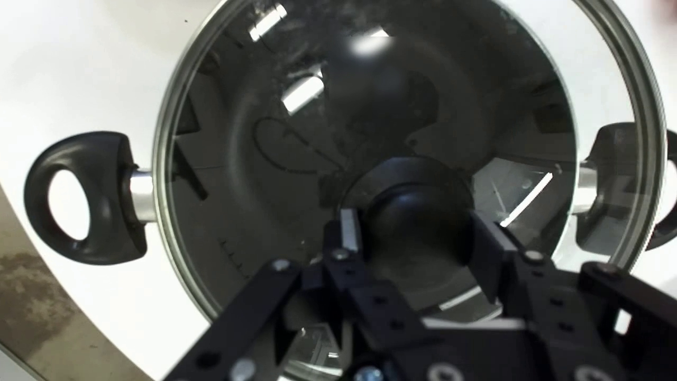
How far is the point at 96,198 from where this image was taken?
231mm

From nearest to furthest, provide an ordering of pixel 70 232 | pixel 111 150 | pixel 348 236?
pixel 348 236 < pixel 111 150 < pixel 70 232

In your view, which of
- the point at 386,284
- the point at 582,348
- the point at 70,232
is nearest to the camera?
the point at 582,348

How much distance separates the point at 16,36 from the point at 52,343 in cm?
135.6

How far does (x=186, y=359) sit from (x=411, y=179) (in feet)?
0.365

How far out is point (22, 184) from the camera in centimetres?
33.9

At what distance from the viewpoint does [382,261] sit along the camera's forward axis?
0.161 meters

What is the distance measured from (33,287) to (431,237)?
1.480 m

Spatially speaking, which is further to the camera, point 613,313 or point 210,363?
point 613,313

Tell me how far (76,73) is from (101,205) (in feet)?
0.472

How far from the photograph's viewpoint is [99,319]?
384 mm

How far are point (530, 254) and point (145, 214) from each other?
216 mm

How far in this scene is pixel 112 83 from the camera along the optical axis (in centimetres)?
31.2

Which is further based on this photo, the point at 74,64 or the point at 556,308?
the point at 74,64

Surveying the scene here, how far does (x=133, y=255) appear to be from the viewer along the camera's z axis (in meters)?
0.255

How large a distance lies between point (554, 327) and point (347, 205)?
0.099 metres

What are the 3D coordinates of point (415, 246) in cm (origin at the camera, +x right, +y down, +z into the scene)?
(3.1, 2.3, 15.9)

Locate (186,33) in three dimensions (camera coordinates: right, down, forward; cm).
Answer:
(-11.8, -12.2, 30.0)

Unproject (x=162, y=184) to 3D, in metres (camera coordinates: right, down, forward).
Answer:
(-0.100, -0.004, 0.220)

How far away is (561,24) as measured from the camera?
30.7 cm

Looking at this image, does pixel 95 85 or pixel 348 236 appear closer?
pixel 348 236

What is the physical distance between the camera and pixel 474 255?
0.505 feet

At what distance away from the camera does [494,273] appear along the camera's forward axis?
13.5 cm
